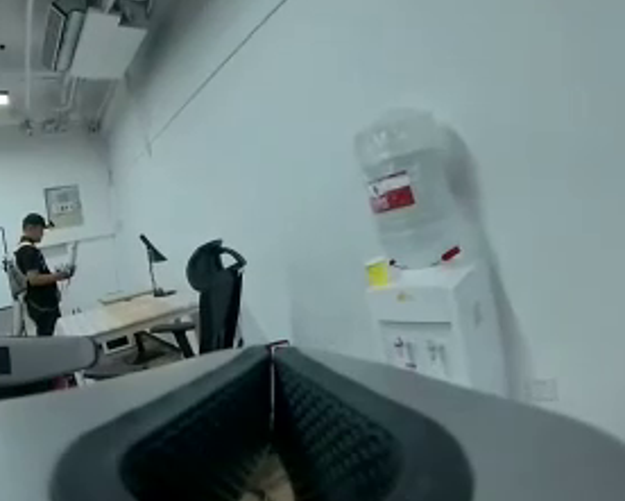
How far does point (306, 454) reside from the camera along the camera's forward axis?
97mm

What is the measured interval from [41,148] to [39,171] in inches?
11.96

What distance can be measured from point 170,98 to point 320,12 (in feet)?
5.40

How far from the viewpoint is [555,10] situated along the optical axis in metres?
0.69

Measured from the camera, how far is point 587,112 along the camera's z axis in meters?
0.74

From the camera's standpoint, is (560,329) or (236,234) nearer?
(560,329)

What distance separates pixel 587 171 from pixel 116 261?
186.70 inches

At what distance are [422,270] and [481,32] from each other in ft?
2.46

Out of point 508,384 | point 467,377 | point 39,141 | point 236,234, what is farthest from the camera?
point 39,141

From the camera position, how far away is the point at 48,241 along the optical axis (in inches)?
139.89

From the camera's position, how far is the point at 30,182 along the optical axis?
3.34 meters

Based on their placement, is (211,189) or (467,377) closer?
(467,377)

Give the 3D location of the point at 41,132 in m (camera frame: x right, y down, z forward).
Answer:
(-3.458, -1.359, 3.401)

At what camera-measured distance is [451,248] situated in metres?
0.98

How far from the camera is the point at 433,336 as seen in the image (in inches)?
37.65

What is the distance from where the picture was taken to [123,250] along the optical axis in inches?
161.58

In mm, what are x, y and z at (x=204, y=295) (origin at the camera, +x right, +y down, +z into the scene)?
(-348, 156, 1103)

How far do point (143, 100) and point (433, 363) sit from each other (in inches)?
123.18

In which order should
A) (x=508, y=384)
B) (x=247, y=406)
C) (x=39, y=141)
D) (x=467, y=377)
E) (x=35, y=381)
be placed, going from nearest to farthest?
1. (x=247, y=406)
2. (x=35, y=381)
3. (x=467, y=377)
4. (x=508, y=384)
5. (x=39, y=141)

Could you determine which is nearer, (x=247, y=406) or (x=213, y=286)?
(x=247, y=406)

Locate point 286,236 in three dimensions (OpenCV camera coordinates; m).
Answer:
(-0.132, -0.067, 1.753)

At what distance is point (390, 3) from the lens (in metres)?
1.02

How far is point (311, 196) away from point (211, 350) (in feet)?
2.60
